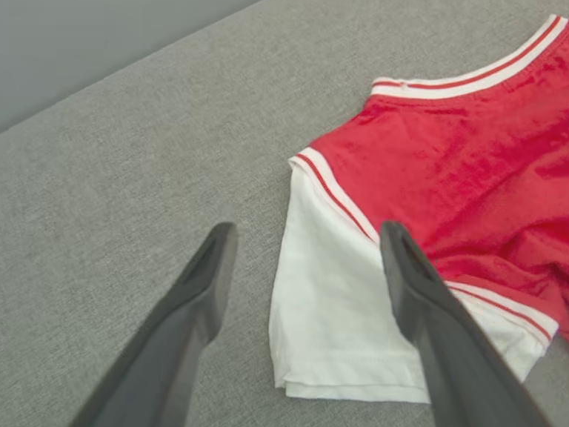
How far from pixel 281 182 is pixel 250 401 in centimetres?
12.5

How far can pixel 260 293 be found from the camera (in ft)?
0.676

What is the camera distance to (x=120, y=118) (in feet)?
0.847

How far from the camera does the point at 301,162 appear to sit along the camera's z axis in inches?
8.01

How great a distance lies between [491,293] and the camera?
173mm

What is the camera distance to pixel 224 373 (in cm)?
19.3

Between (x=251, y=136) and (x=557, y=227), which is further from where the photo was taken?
(x=251, y=136)

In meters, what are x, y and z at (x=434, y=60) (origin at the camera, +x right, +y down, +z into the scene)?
(0.110, -0.112, 0.258)

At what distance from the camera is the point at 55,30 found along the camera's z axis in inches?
16.66

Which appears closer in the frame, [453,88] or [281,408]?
[281,408]

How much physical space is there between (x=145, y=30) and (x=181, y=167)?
0.342 m

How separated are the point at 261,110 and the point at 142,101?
0.294 feet

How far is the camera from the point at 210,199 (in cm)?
22.6

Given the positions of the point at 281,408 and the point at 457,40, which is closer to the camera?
the point at 281,408

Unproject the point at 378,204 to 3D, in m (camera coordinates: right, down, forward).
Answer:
(0.056, -0.005, 0.211)

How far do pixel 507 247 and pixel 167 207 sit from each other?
0.646 ft

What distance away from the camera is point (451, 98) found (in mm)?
239

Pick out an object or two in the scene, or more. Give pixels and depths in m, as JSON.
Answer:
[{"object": "sleeve", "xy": [330, 324], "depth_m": 0.195}]
